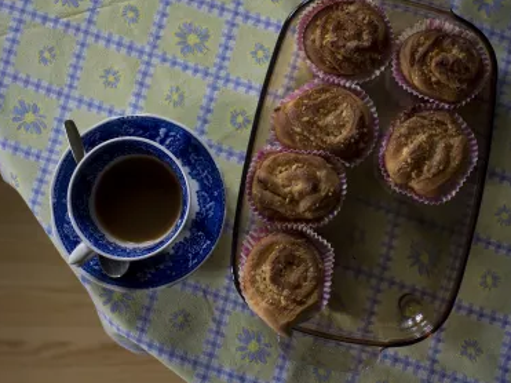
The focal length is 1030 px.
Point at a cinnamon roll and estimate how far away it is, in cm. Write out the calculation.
Location: (283, 280)
Endpoints: (283, 334), (284, 233)
Apparent size = √((284 - 283)² + (334 - 233)²) = 101 px
Real size ≈ 8.4 cm
Distance from the camera = focal length · real size / apparent size = 1030 · 8.4 / 101 = 85.7 cm
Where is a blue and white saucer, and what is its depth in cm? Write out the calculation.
Location: (196, 222)
Endpoints: (132, 116), (170, 284)
Apparent size = √((170 - 132)² + (284 - 116)²) = 172 px
Real size ≈ 14.5 cm
Distance from the camera = focal length · real size / apparent size = 1030 · 14.5 / 172 = 86.8 cm
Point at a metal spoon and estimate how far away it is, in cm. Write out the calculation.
Location: (79, 154)
Endpoints: (68, 120), (116, 277)
Apparent size = √((116 - 68)² + (277 - 120)²) = 164 px
Real size ≈ 13.6 cm
Distance from the camera = focal length · real size / apparent size = 1030 · 13.6 / 164 = 85.4 cm
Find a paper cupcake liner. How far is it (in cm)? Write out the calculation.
Location: (353, 91)
Endpoints: (291, 92), (378, 135)
Apparent size = √((378 - 291)² + (135 - 92)²) = 97 px
Real size ≈ 8.4 cm
Distance from the camera = focal length · real size / apparent size = 1030 · 8.4 / 97 = 89.2 cm
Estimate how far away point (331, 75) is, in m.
0.90
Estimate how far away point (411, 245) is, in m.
0.91
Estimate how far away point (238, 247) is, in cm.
88.0
